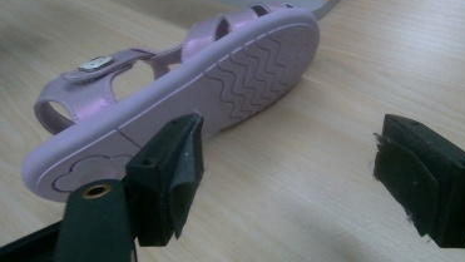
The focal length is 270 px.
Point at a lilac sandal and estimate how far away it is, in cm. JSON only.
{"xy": [245, 54], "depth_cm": 13.6}
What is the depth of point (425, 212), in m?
0.073
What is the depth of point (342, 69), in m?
0.207
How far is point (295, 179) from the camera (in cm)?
15.6
